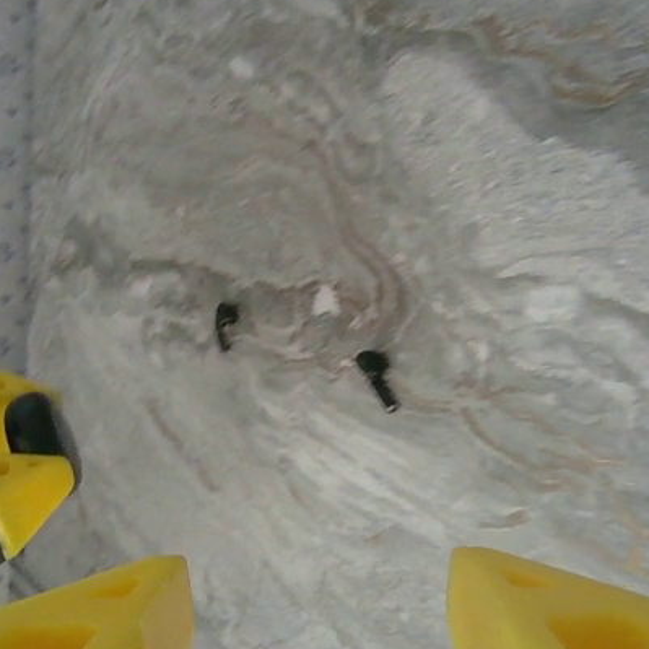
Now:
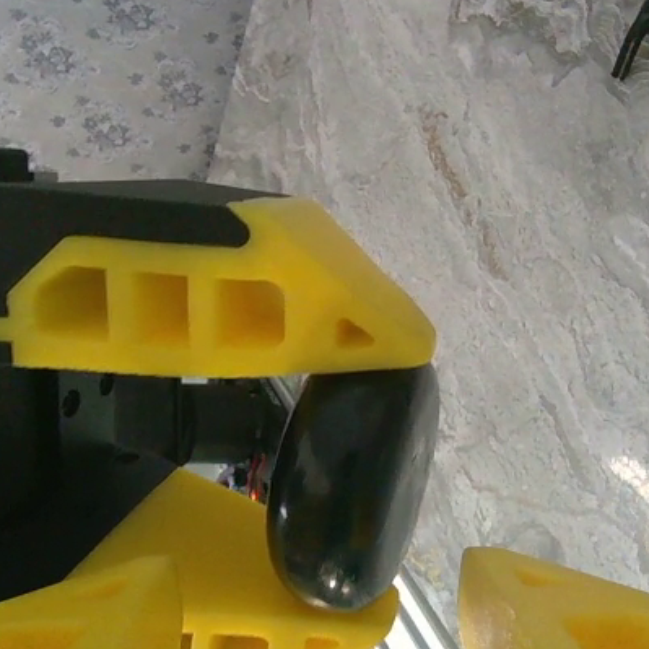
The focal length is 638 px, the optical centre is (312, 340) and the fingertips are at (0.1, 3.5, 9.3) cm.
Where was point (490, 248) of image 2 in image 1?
[205, 474]
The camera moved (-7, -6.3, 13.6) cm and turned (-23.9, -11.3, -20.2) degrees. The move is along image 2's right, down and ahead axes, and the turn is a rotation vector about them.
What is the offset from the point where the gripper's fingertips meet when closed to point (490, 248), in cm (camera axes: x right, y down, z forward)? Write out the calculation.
In image 1: (205, 474)
Lens distortion: small
With the camera's turn undone = (205, 474) rotated by (23.9, 11.3, 20.2) degrees = (339, 186)
Disparity in x = 339 - 490 = -151 px
Pixels from centre = 339 - 312 = 27 px
Depth = (focal length * move right - pixels from centre * move ahead) / disparity = (638 * (-7) - 27 * 13.6) / (-151) = (-4466 - 367.2) / (-151) = -4833.2 / (-151) = 32.0 cm
Right of the camera = (x - centre x) * depth / focal length = (490 - 312) * 32.0 / 638 = 8.9 cm
Down from the camera = (y - centre y) * depth / focal length = (248 - 340) * 32.0 / 638 = -4.6 cm
From the fingertips = (right, down, depth) - fingertips = (8.9, -4.6, 32.0) - (0.1, 3.5, 9.3) = (8.8, -8.1, 22.7) cm
Between the fingers? no
